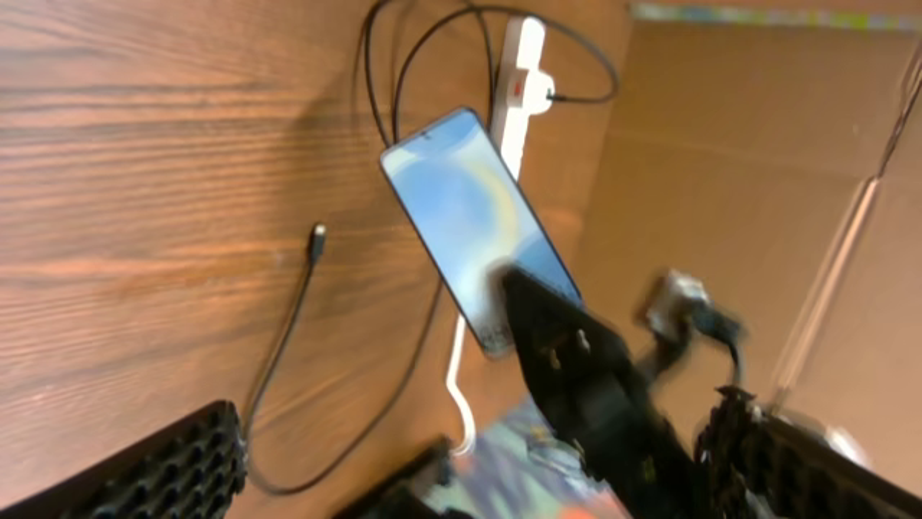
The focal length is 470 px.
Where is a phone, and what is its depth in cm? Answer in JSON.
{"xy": [481, 232], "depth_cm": 31.3}
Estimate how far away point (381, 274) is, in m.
0.512
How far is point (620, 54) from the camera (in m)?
0.883
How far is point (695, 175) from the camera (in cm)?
87.3
